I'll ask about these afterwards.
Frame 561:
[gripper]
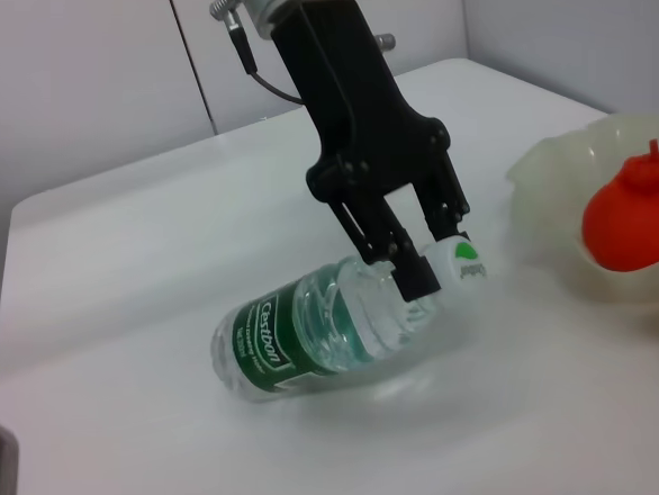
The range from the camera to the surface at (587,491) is 33.0 cm.
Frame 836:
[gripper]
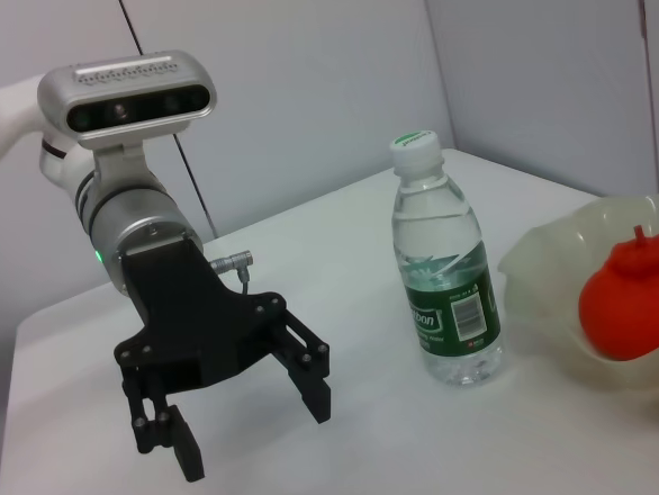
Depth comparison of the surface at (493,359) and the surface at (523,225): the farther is the surface at (523,225).
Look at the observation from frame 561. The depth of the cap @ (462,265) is 35.4 cm.
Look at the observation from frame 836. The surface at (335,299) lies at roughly 65.1 cm from the camera.
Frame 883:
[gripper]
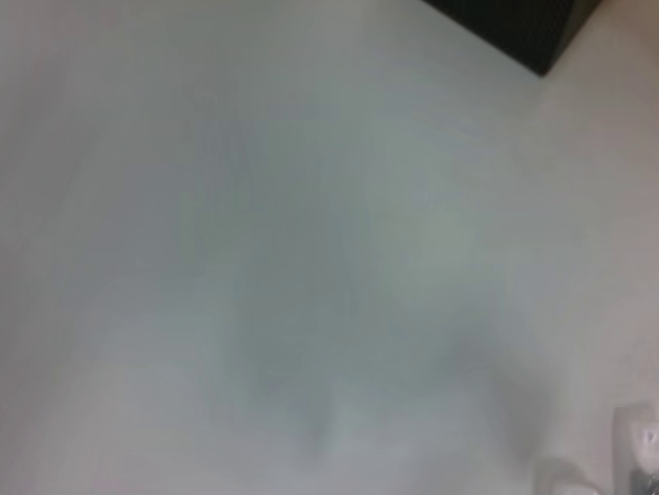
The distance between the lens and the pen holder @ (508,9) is 21.7 cm.
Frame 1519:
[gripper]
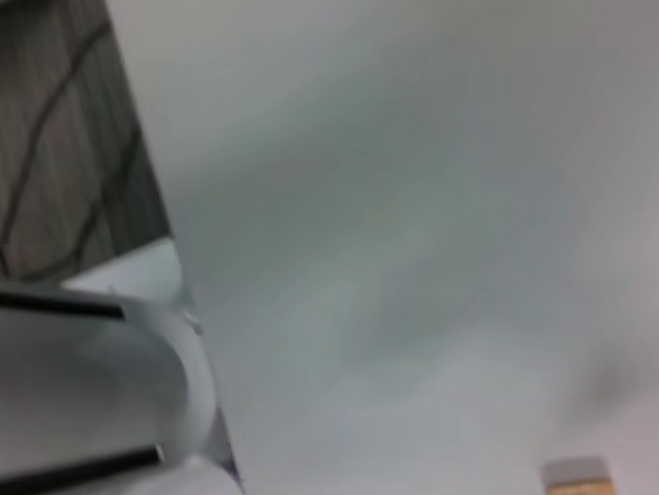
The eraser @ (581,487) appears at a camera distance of 24.3 cm.
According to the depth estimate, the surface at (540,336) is 26.0 cm from the camera.
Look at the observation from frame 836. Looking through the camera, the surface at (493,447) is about 42.2 cm away.
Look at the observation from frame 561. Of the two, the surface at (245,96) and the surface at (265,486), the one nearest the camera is the surface at (265,486).
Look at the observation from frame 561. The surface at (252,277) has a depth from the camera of 56.4 cm.
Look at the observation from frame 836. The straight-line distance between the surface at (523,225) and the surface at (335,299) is 20.4 cm.
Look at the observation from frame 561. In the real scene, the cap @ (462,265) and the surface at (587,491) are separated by 12.4 cm, point to point.
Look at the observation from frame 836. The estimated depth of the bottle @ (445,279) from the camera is 44.5 cm.
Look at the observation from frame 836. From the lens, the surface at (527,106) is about 75.3 cm away.
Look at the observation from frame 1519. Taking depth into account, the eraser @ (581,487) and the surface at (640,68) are 16.0 cm apart.
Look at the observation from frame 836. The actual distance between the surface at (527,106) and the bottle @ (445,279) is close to 38.4 cm.
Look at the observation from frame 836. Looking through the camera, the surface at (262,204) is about 92.0 cm away.
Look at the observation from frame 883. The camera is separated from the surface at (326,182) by 25.1 cm.
